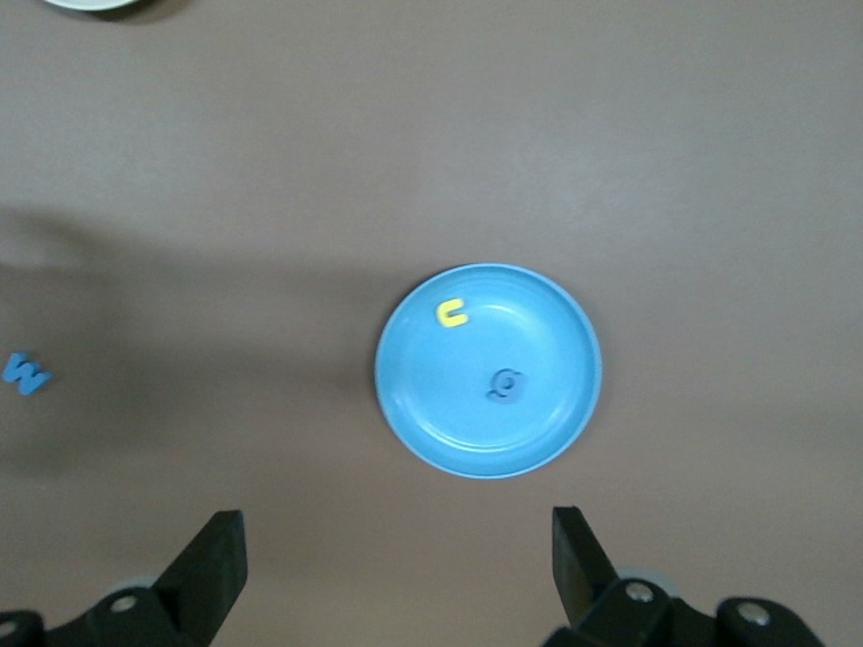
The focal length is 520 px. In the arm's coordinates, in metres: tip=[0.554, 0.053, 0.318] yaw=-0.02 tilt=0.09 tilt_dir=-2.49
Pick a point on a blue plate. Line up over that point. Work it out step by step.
Blue plate: at (541, 325)
Spot straight below the gripper: (444, 331)
Error right in the picture ≈ 0.087 m
Error up in the picture ≈ 0.005 m
Picture right, in the arm's axes = (cos(yaw), sin(yaw)) = (cos(-0.02), sin(-0.02)) = (1.000, -0.020)
Picture up, in the arm's axes = (-sin(yaw), cos(yaw)) = (0.020, 1.000)
Move = error right * picture right + error up * picture up = 0.087 * (1.000, -0.020) + 0.005 * (0.020, 1.000) = (0.087, 0.003) m
New position = tip + move = (0.554, 0.053) + (0.087, 0.003) = (0.641, 0.056) m
Distance to move = sqrt(0.087^2 + 0.003^2) = 0.087 m
Lined up before the move (within 0.02 m)? 0.087 >= 0.02, so no
